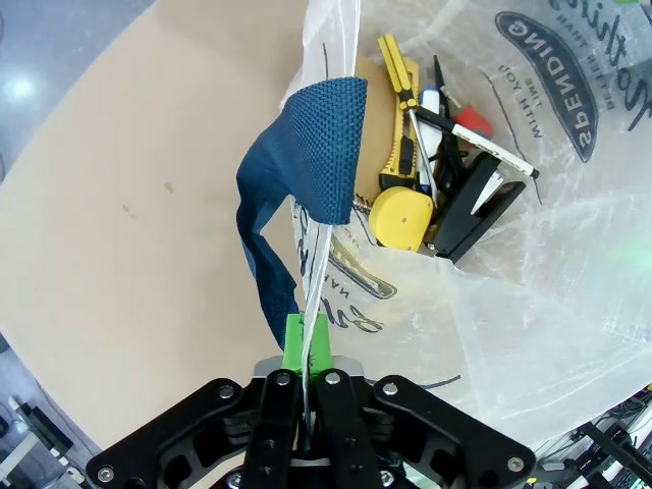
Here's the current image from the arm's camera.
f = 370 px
Query: camera to pixel (109, 157) distance pls
(Unit: centimetres) Round it.
Result: About 36 centimetres
Query: camera to pixel (187, 456) distance pls
(Unit: centimetres) Round it.
Result: About 9 centimetres
Query: camera to pixel (179, 180) distance pls
(Unit: centimetres) Round it.
Result: About 37 centimetres
Query: camera to pixel (52, 142) distance pls
(Unit: centimetres) Round it.
Result: About 35 centimetres
Query: camera to pixel (292, 428) distance pls
(Unit: centimetres) Round it.
Result: About 9 centimetres
Query: camera to pixel (157, 373) distance pls
(Unit: centimetres) Round it.
Result: About 41 centimetres
Query: I want to know how far pixel (187, 456) is from pixel (292, 428). (Unit: centimetres) Round it.
Result: About 3 centimetres
